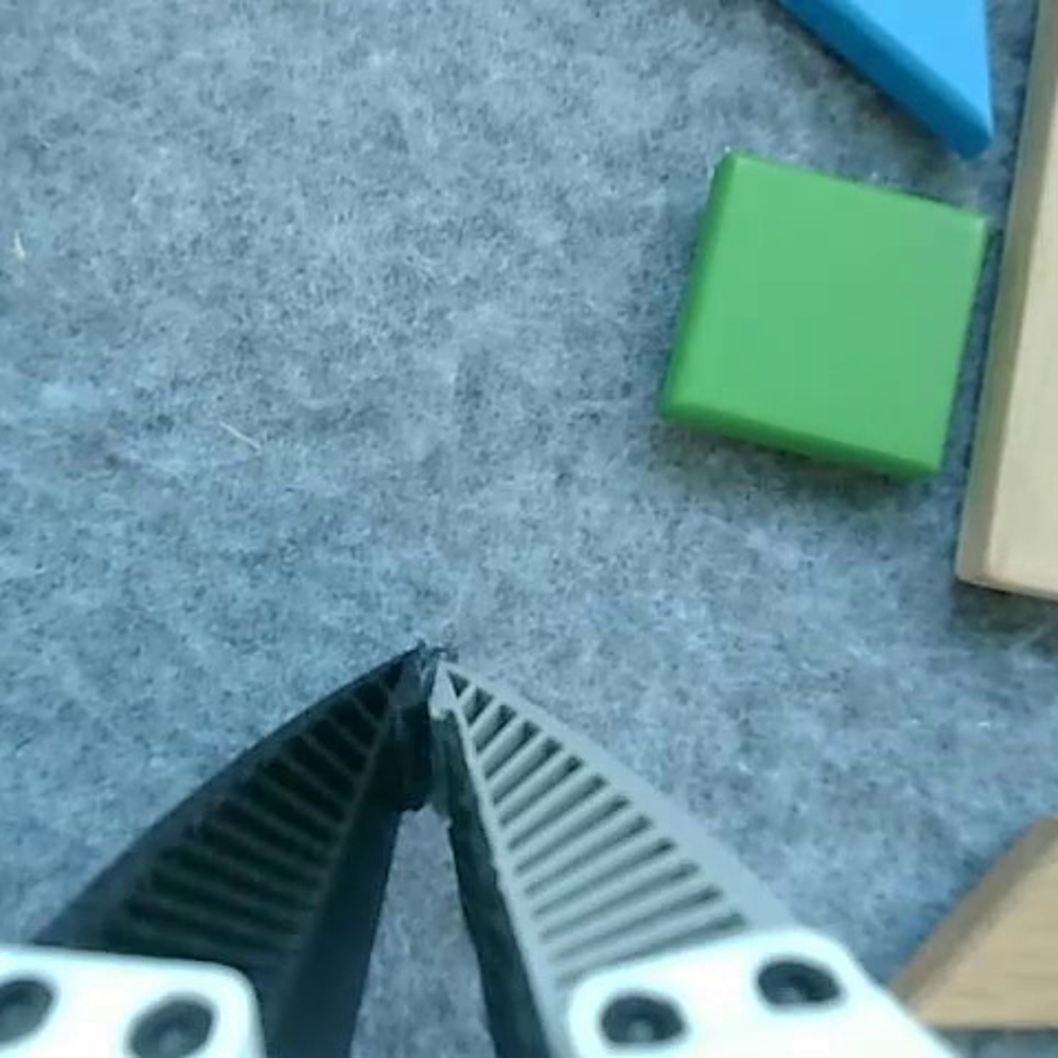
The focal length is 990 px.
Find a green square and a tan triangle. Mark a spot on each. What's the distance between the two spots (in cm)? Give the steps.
Green square: at (827, 309), depth ≈ 12.6 cm
Tan triangle: at (1039, 937), depth ≈ 12.0 cm
Difference across the image ≈ 8.1 cm
Depth difference = 12.6 - 12.0 = 0.6 cm
Distance = sqrt(difference across the image^2 + depth difference^2) = sqrt(8.1^2 + 0.6^2) = 8.1 cm
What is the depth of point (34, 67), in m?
0.139
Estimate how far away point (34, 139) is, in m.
0.138
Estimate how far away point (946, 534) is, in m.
0.133
